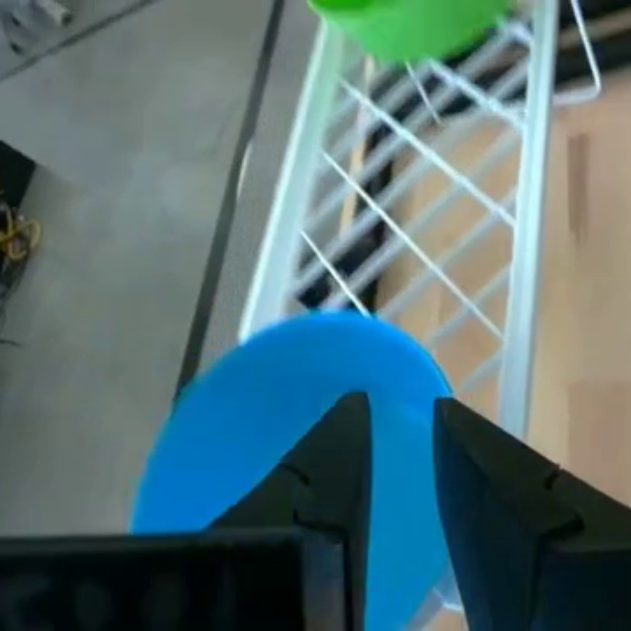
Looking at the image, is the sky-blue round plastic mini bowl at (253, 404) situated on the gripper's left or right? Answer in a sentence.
With the gripper as reference, the sky-blue round plastic mini bowl at (253, 404) sits to the left.

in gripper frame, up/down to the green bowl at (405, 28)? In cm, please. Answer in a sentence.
In the gripper frame, the vertical correction needed to align with the green bowl at (405, 28) is 9.2 centimetres up.

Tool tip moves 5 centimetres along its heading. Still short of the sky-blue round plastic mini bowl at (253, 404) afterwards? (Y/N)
Y.

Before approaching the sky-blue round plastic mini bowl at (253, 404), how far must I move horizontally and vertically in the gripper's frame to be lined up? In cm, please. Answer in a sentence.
The in-plane displacement from the gripper axis to the sky-blue round plastic mini bowl at (253, 404) amounts to 4.7 centimetres left and 4.5 centimetres down.

